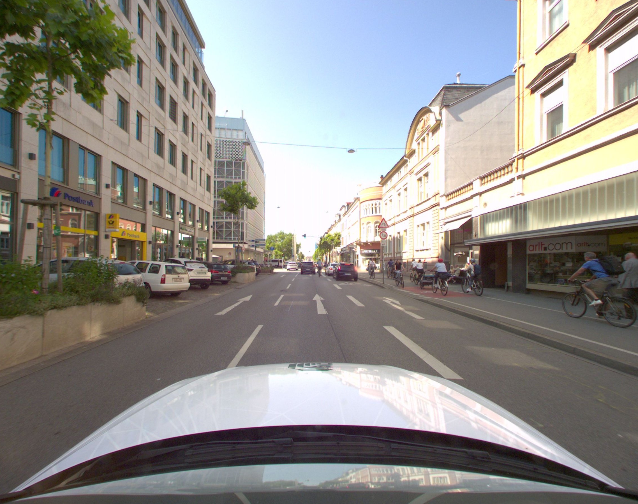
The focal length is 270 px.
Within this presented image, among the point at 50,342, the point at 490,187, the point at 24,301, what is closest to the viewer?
the point at 24,301

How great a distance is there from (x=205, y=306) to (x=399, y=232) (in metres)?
25.5

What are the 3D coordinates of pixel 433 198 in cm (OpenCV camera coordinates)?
(923, -428, 2281)

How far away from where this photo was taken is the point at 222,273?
1678 centimetres

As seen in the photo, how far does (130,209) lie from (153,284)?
13.5 m

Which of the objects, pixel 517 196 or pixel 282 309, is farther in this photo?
pixel 517 196

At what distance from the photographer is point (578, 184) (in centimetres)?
1047

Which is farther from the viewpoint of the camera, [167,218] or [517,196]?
[167,218]

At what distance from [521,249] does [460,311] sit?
683cm

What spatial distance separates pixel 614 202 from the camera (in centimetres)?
1008

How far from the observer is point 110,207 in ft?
59.0

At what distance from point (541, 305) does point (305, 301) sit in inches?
322

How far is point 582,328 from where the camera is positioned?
21.2 ft

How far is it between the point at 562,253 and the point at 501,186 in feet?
13.7

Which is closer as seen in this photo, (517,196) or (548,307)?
(548,307)

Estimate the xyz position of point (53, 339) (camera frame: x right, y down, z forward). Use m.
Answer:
(-4.66, 1.51, 4.50)

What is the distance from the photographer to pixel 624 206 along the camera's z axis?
32.0 ft

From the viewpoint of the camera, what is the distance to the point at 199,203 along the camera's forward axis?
3281 centimetres

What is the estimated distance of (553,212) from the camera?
41.6 feet

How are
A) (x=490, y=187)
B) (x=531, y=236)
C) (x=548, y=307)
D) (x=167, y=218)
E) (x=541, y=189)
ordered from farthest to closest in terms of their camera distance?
(x=167, y=218), (x=490, y=187), (x=541, y=189), (x=531, y=236), (x=548, y=307)

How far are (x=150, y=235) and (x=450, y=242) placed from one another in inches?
942

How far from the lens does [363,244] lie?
51.4 meters

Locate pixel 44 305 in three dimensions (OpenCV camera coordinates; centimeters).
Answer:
(-464, 90, 435)
